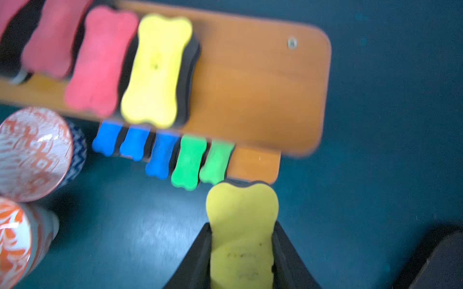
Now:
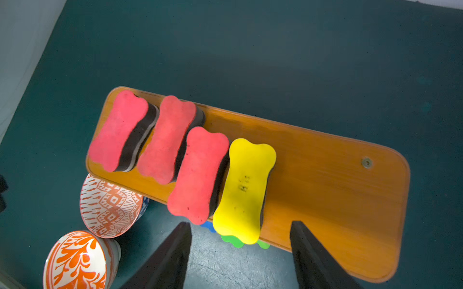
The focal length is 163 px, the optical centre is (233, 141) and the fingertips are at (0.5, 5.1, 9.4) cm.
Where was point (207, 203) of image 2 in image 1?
[114, 90]
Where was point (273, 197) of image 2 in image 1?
[199, 89]
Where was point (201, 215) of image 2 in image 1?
[107, 104]
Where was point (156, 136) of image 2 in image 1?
[45, 22]
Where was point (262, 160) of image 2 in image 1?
[177, 34]
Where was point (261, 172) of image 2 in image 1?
[175, 47]
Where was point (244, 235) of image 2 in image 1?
[158, 116]
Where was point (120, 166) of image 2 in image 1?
[3, 71]
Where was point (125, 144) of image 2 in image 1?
[4, 36]
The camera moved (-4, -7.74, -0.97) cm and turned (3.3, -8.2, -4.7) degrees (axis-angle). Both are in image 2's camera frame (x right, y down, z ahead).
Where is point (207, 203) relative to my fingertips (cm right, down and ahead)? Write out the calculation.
In image 1: (114, 90)
Lens distortion: small
Without the rotation = (114, 90) rotated by (-3.3, 8.2, 4.7) degrees = (152, 96)
Shift in y = 96 - 203 = -107 px
Pixels from centre = 96 - 141 = -45 px
Depth = (focal length * move down - pixels from centre * move ahead) / shift = (163 * (-7.74) - (-45) * (-0.97)) / (-107) = (-1261.62 - 43.65) / (-107) = -1305.27 / (-107) = 12.2 cm
Right of the camera ~ -1.9 cm
Down from the camera ~ 4.3 cm
From the fingertips = (right, down, depth) - fingertips = (-1.9, 4.3, 12.2) - (0.5, 5.1, 9.4) = (-2.4, -0.8, 2.8) cm
Would the fingertips close on that exact spot? no
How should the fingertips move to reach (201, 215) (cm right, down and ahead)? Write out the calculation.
In image 1: (107, 104)
Lens distortion: small
Without the rotation = (107, 104) rotated by (-3.3, 8.2, 4.7) degrees = (145, 108)
Shift in y = 108 - 215 = -107 px
Pixels from centre = 108 - 141 = -33 px
Depth = (focal length * move down - pixels from centre * move ahead) / shift = (163 * (-7.74) - (-33) * (-0.97)) / (-107) = (-1261.62 - 32.01) / (-107) = -1293.63 / (-107) = 12.1 cm
Right of the camera ~ -2.4 cm
Down from the camera ~ 5.1 cm
From the fingertips = (right, down, depth) - fingertips = (-2.4, 5.1, 12.1) - (0.5, 5.1, 9.4) = (-2.9, 0.0, 2.7) cm
Would the fingertips close on that exact spot? no
